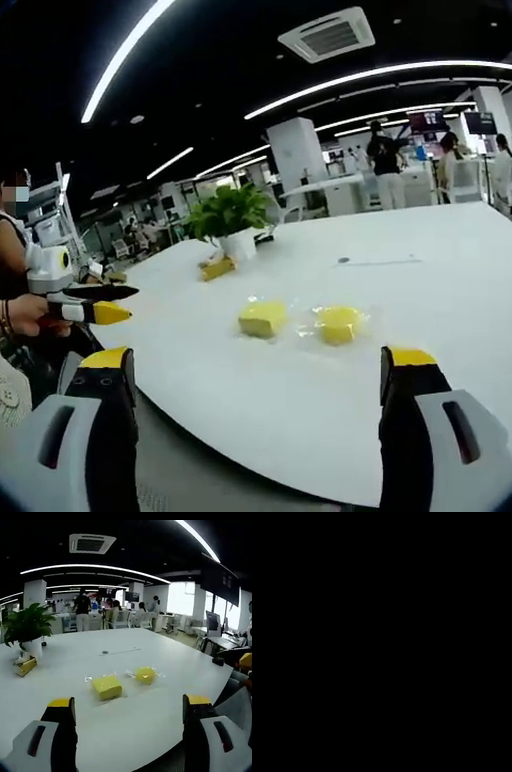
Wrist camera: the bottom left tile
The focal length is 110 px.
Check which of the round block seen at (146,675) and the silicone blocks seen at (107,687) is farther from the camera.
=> round block
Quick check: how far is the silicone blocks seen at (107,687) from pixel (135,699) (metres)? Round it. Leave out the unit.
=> 0.10
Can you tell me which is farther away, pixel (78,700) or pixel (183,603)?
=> pixel (183,603)
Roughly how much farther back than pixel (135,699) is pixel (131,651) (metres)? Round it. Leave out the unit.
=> 0.37
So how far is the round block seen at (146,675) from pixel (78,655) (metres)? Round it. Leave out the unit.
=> 0.41
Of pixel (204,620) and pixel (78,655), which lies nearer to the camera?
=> pixel (78,655)
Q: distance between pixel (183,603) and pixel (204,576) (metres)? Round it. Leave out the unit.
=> 5.12
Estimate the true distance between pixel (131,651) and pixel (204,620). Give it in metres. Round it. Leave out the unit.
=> 4.92
